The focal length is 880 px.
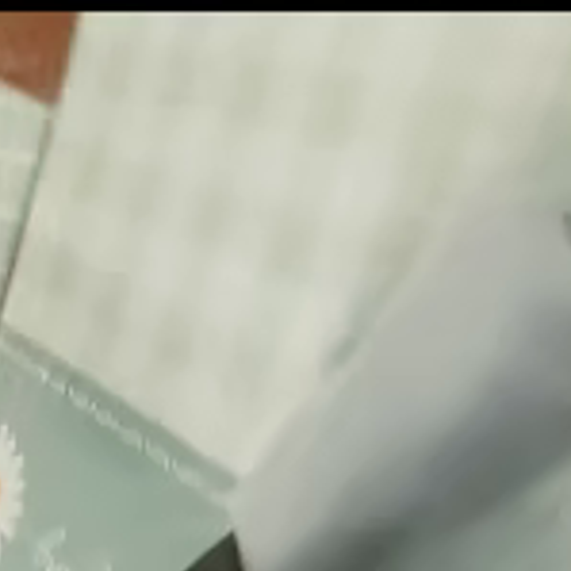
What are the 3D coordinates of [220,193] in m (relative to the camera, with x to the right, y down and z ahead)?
(-0.044, -0.061, 0.597)

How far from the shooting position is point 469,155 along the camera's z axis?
466mm

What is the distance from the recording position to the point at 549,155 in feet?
1.422

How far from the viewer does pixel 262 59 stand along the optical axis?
59.2 centimetres

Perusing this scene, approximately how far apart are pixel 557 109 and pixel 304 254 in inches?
6.51

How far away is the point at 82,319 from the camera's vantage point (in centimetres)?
68.8

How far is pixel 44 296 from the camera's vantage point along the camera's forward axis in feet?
2.410

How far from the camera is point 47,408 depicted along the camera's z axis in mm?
704

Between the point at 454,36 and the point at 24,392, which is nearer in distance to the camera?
the point at 454,36

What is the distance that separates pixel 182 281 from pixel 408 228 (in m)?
0.189

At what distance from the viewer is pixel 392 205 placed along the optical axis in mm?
495

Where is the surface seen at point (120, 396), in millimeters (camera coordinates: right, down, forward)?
(-121, 82, 639)

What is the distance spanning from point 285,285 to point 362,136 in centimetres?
9.8

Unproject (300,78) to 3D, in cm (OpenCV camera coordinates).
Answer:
(0.9, -12.8, 56.3)

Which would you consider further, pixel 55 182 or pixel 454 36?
pixel 55 182

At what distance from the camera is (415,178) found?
1.599ft

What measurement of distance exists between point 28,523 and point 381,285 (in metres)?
0.388

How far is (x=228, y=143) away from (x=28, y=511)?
0.343 metres

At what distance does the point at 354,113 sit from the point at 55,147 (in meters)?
0.330

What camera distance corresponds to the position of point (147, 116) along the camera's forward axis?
67.0cm
